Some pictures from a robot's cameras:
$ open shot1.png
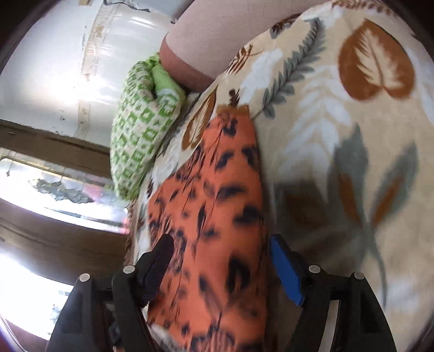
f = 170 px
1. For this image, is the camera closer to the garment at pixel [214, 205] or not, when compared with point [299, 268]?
Nope
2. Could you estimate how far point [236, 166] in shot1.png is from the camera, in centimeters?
Approximately 15.4 cm
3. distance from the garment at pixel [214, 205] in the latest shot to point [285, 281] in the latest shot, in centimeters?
Approximately 9.3 cm
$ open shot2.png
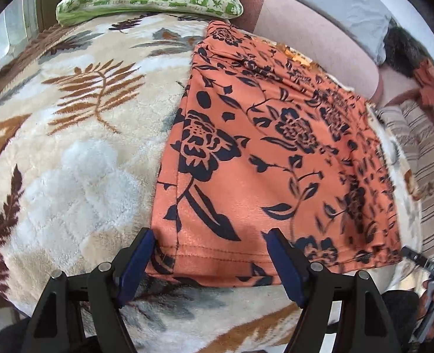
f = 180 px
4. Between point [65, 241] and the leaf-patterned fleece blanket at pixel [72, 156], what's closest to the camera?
Point [65, 241]
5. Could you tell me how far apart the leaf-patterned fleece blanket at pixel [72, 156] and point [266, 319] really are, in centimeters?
Approximately 22.1 cm
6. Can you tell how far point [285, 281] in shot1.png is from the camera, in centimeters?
Approximately 8.0 cm
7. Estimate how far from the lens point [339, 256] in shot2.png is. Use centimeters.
Approximately 15.5 cm
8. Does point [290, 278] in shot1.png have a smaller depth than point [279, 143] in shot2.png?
Yep
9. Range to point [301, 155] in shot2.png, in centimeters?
Approximately 19.8 cm
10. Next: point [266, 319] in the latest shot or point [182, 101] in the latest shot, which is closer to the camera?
Point [266, 319] in the latest shot
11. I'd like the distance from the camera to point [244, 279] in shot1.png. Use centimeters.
Approximately 11.7 cm
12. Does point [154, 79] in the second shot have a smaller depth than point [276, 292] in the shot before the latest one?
Nope
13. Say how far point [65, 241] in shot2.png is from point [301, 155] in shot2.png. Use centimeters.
Approximately 25.0 cm
